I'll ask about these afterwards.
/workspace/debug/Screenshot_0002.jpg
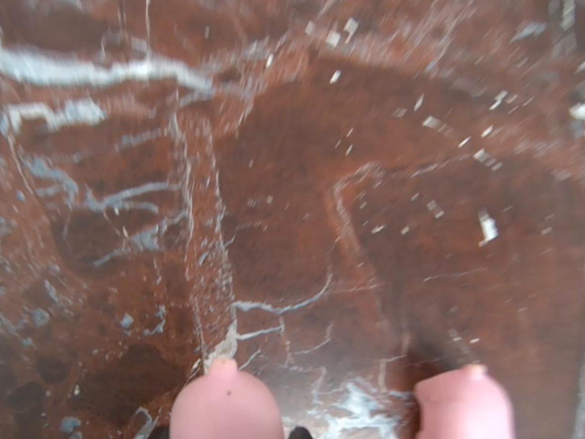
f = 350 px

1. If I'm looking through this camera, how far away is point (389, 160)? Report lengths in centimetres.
~17.2 cm
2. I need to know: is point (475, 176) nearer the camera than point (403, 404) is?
No
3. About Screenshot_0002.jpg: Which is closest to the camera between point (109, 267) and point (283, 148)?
Point (109, 267)
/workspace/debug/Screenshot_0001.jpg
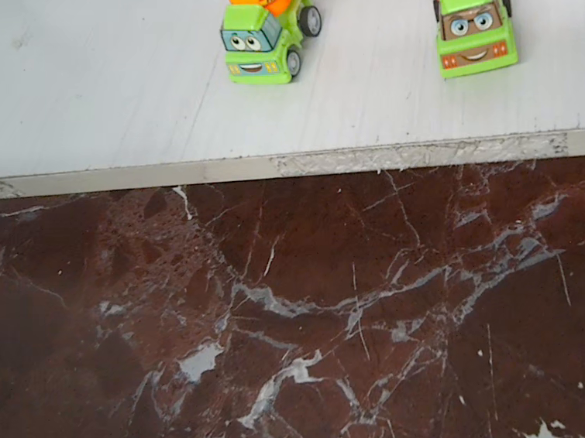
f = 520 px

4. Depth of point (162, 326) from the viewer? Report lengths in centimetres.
~28.9 cm
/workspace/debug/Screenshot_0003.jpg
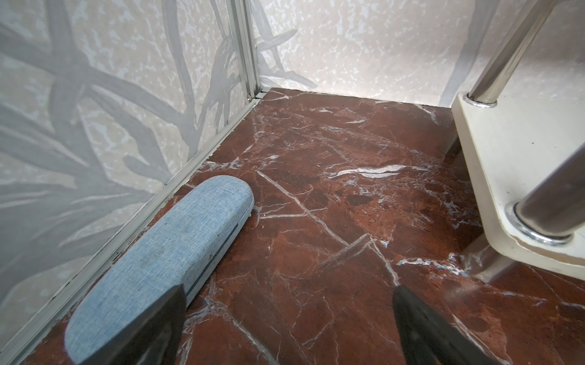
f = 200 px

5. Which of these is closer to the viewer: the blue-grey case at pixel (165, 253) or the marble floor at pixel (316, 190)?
The blue-grey case
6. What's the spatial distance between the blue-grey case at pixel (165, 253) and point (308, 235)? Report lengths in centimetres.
~12.2 cm
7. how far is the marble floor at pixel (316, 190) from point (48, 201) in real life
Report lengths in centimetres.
~27.5 cm
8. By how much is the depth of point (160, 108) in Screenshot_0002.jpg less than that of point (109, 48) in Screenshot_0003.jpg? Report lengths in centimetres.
8.7 cm
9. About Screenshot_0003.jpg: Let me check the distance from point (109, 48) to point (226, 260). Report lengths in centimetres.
~25.3 cm
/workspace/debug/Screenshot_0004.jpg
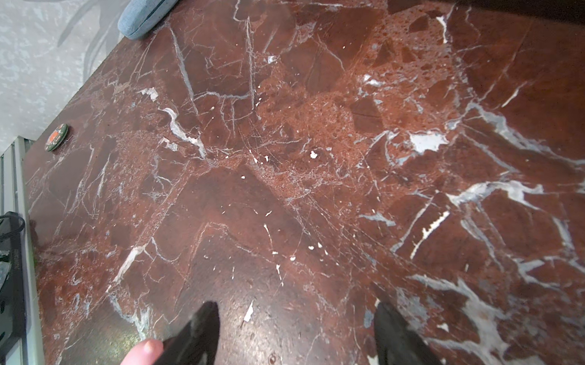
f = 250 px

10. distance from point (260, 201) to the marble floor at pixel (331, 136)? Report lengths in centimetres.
~7.4 cm
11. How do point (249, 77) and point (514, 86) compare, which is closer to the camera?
Point (514, 86)
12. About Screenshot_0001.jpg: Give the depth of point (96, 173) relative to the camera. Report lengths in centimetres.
~26.5 cm
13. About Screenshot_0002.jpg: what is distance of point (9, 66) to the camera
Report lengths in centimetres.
~12.2 cm
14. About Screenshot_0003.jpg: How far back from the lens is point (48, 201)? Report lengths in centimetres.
~20.5 cm
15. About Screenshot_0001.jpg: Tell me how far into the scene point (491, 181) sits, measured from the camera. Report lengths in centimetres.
~24.1 cm
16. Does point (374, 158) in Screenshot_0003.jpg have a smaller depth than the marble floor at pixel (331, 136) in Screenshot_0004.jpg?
No
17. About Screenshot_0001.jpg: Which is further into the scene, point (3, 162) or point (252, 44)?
Point (3, 162)
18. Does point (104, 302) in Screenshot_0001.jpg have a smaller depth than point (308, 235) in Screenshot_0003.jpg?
No
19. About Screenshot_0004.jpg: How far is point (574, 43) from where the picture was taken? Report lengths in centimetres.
~14.7 cm
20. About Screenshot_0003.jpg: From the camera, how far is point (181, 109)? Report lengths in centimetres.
~33.0 cm
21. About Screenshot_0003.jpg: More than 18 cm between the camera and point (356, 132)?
Yes
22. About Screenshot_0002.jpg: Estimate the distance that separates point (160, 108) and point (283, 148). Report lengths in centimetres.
~5.4 cm
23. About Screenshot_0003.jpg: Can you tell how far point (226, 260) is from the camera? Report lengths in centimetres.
~18.9 cm
